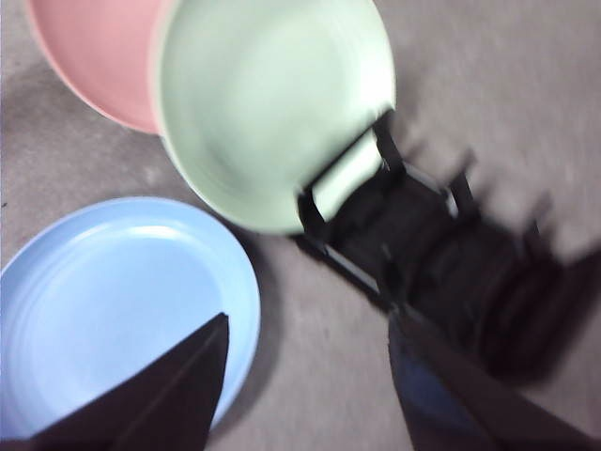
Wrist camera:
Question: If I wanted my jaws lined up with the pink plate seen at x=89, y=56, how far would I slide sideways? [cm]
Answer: 16.8 cm left.

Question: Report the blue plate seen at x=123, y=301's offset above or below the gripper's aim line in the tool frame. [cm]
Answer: 9.6 cm down.

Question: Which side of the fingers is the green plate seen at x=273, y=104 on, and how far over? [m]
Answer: 0.026 m left.

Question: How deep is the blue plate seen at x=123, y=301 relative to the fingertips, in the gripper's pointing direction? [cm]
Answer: 17.1 cm.

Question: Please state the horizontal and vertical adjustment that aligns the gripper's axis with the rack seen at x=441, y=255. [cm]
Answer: 10.1 cm right and 6.6 cm down.

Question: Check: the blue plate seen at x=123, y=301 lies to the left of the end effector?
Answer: Yep.

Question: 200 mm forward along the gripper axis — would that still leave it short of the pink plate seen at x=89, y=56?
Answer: Yep.

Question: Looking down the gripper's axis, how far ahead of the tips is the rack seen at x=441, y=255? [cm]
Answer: 18.6 cm.

